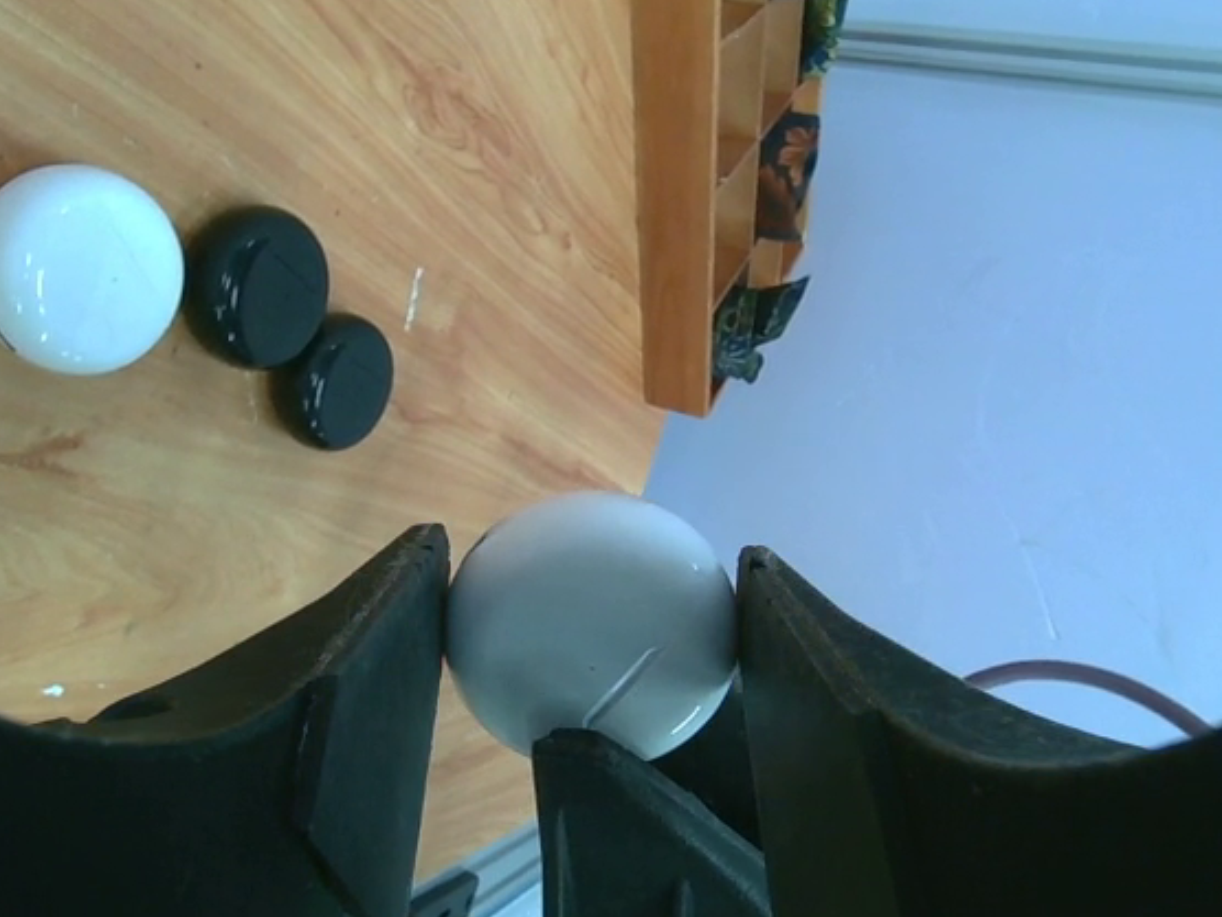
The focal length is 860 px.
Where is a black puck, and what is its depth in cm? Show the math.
Pixel: (260, 282)
Endpoints: (250, 365), (265, 207)
Apparent span = √((265 - 250)² + (365 - 207)²) = 159 px
Actual span ≈ 4.5 cm
Distance from the camera = focal length × actual span / apparent span = 860 × 4.5 / 159 = 24.3 cm
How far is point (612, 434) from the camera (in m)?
0.602
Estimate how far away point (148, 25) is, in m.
0.215
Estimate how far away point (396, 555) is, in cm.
13.3
